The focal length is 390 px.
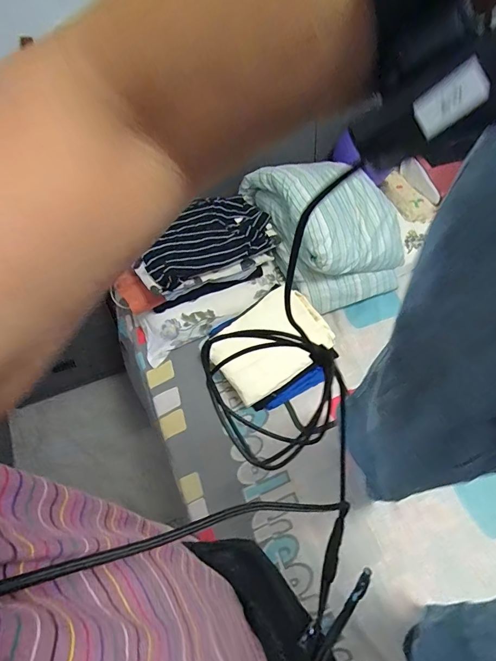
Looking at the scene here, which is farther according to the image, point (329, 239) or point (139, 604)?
point (329, 239)

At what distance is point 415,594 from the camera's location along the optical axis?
2.539 feet

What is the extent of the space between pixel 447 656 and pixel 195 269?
2.915 ft

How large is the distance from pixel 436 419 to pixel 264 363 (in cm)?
59.4

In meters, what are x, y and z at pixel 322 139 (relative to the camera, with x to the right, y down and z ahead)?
(0.251, -0.643, 1.305)

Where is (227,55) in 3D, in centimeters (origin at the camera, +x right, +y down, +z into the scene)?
(-1.3, -17.8, 25.0)

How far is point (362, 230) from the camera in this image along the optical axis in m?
1.11

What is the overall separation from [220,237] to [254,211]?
177mm

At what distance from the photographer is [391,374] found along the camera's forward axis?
45.6cm

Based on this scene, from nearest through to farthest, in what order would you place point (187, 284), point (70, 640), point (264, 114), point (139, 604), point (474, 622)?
point (70, 640) → point (139, 604) → point (264, 114) → point (474, 622) → point (187, 284)

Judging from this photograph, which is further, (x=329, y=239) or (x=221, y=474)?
(x=329, y=239)

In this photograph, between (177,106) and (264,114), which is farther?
(264,114)

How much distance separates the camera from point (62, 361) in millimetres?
1453

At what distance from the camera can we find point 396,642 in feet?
2.42

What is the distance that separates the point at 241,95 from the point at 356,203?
36.92 inches

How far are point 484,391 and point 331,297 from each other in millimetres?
806

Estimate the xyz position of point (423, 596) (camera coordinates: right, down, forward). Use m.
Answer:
(0.349, 0.529, 0.771)

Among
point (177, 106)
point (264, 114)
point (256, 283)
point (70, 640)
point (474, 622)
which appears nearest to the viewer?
point (70, 640)

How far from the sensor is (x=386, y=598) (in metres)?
0.78

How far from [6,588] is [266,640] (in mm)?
300

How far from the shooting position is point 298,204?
1085 millimetres

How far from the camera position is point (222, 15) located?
21.2 cm

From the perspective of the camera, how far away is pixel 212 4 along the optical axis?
0.647 feet
